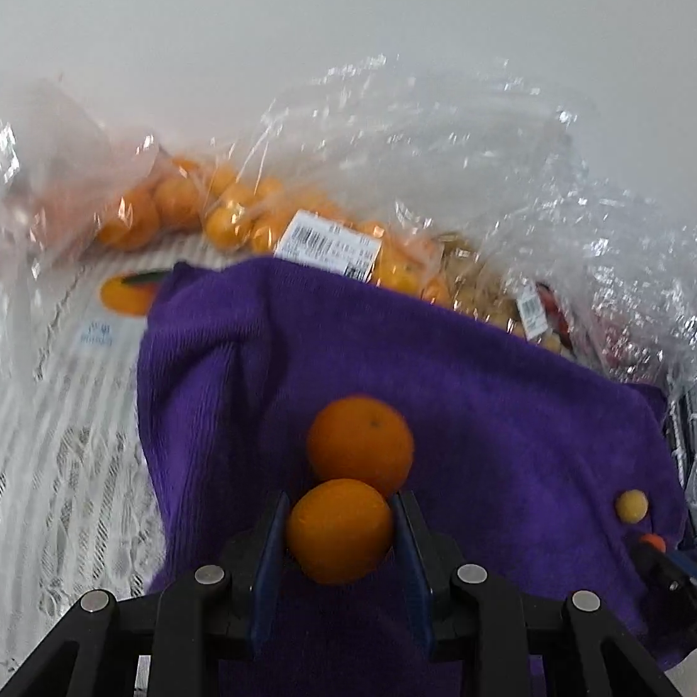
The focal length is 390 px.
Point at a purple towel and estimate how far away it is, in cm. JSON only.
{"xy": [528, 447], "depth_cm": 21.0}
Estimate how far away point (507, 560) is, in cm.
16.0
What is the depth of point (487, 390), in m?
0.224
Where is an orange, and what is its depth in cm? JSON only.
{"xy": [340, 529], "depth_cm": 10.5}
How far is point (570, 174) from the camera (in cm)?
25.0
